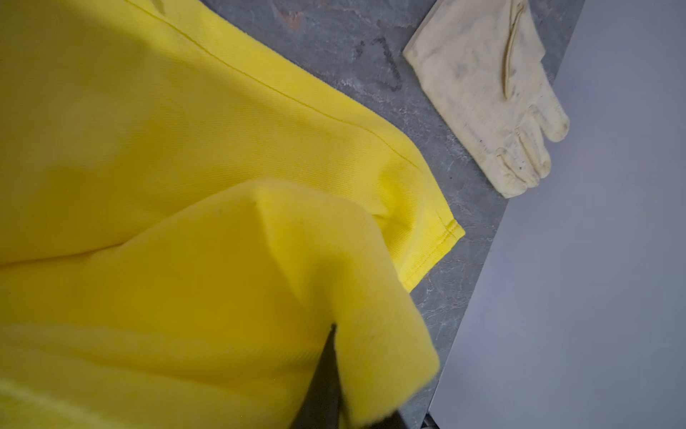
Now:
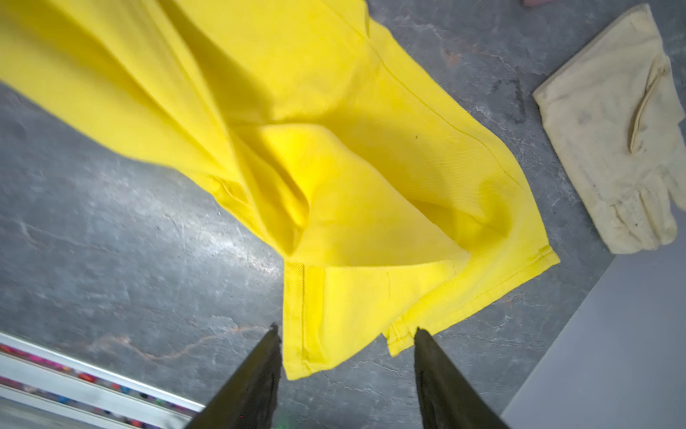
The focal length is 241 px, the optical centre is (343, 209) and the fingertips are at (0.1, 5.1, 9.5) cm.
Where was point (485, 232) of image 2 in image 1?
[390, 227]
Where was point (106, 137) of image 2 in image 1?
out of view
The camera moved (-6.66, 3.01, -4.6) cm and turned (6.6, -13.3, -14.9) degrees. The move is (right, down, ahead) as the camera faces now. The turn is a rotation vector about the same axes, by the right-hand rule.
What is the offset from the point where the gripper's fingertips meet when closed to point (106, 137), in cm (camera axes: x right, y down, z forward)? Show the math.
Match in image 1: out of view, so can't triangulate
Depth ≈ 17.4 cm
Right of the camera ≈ -17.3 cm
Down from the camera ≈ -4.8 cm
From the fingertips = (right, down, depth) - fingertips = (-17.3, -4.8, 17.4) - (0.1, 5.1, 9.5) = (-17.4, -9.9, 7.9) cm
If I closed now, would that point be between the fingertips? no
